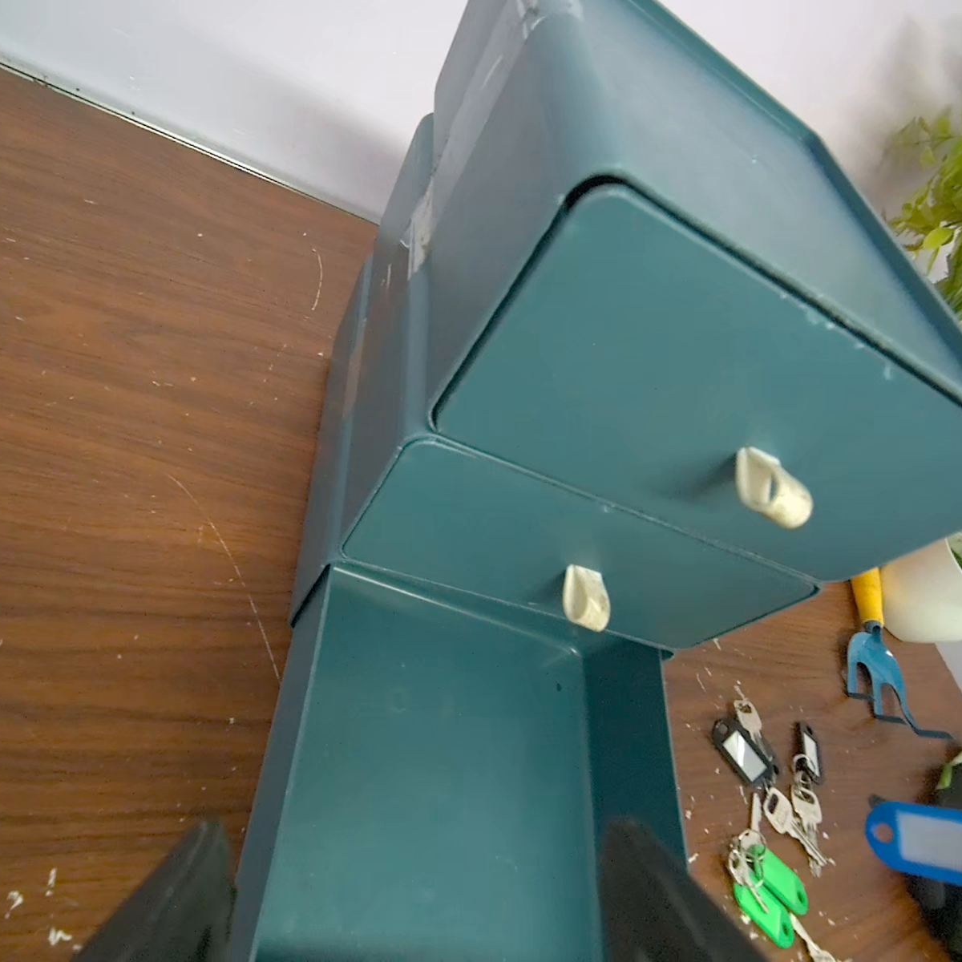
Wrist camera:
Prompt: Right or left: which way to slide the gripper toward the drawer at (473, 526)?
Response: right

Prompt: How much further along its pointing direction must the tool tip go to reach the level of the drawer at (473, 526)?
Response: 4.3 inches

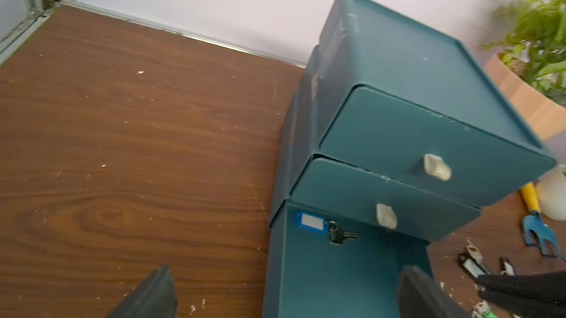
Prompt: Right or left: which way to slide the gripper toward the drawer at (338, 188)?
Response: right

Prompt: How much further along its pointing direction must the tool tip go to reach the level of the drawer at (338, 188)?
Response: 5.5 inches

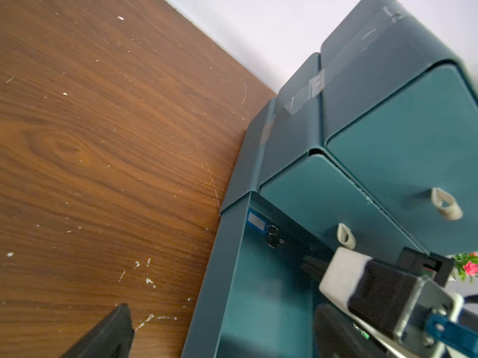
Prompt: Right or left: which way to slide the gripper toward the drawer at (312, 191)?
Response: right

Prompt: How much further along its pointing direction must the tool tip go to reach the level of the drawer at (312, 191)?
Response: 4.1 inches

